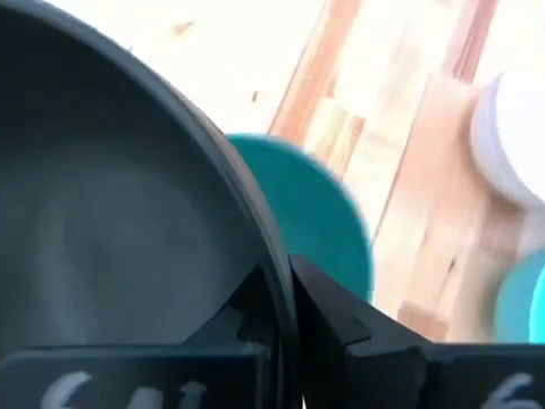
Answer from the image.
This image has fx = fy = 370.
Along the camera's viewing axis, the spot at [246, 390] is 3.6 centimeters out.
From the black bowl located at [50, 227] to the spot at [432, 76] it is 36.4 centimeters.
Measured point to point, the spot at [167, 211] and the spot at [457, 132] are 32.8 centimeters apart.
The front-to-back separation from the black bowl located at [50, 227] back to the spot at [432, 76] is 24.0 centimeters.
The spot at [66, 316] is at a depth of 13.5 centimeters.
